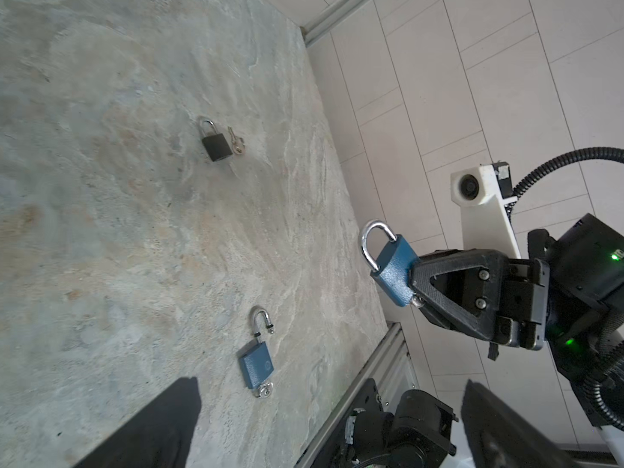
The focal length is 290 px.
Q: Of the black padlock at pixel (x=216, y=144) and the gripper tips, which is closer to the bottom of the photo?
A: the gripper tips
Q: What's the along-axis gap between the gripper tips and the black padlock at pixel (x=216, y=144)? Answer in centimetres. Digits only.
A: 31.5
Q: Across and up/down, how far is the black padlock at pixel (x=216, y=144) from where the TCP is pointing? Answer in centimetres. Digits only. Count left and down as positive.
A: 14.4, -1.3
